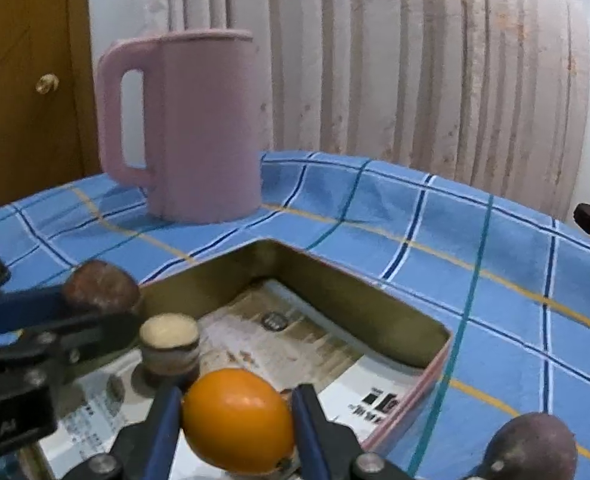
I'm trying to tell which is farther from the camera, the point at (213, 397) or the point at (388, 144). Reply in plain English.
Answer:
The point at (388, 144) is deeper.
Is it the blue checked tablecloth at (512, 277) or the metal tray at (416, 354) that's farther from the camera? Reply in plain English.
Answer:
That's the blue checked tablecloth.
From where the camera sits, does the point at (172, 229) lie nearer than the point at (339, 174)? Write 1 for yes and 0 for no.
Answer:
1
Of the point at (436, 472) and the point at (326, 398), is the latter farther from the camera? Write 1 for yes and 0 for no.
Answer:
1
